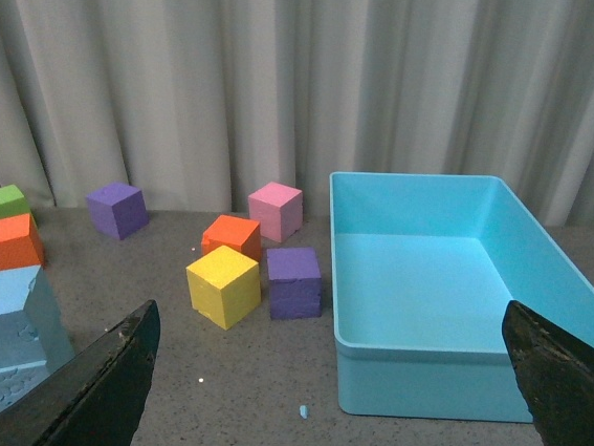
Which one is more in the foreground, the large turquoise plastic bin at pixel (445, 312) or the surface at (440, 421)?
The surface at (440, 421) is the nearer one.
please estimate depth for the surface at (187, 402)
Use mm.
About 391 millimetres from the camera.
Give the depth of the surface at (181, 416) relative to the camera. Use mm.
I'd estimate 379 millimetres.
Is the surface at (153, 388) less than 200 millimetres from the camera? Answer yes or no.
No.
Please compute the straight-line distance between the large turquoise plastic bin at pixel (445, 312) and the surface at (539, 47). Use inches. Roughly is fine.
It comes to 15 inches.
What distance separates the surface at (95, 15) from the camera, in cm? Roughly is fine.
Somewhere near 57 centimetres.
